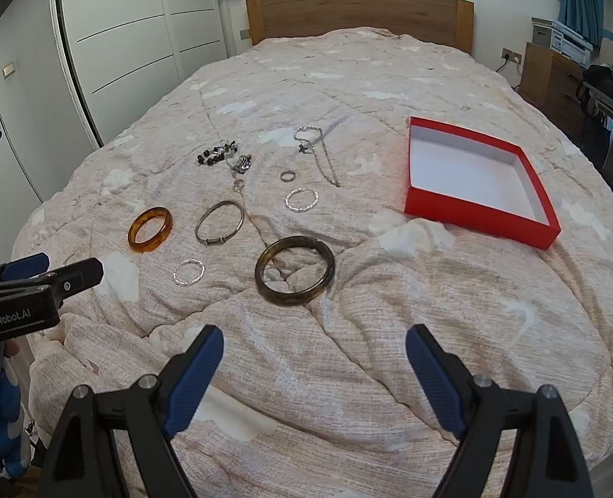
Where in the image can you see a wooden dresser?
[550, 78]

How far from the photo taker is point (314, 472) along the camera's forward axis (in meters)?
0.141

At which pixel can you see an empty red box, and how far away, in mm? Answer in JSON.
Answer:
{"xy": [475, 179], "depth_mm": 313}

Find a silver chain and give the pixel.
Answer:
(319, 151)

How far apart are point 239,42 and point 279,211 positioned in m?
2.103

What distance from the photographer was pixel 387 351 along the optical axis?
6.92 inches

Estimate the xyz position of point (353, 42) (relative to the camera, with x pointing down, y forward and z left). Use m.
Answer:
(-1.086, 1.052, -0.234)

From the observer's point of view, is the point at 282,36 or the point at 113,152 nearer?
the point at 113,152

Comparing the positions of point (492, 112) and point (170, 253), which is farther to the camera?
point (492, 112)

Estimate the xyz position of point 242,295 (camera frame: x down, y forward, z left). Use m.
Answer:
(0.043, 0.238, 0.060)

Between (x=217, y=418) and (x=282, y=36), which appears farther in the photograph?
(x=282, y=36)

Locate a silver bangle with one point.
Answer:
[220,222]

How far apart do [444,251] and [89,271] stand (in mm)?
290

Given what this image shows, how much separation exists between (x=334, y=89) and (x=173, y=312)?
64.0 centimetres

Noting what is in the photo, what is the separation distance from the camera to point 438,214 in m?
0.253

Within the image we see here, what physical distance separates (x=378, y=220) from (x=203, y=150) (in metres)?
0.332

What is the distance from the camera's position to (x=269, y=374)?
17.9cm

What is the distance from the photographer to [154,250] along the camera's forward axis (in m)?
0.296

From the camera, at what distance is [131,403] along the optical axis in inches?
2.16

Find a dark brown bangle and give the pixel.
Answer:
(295, 269)

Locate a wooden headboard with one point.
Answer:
[357, 13]

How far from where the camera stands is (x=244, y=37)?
152.7cm

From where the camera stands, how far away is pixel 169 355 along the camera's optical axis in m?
0.205
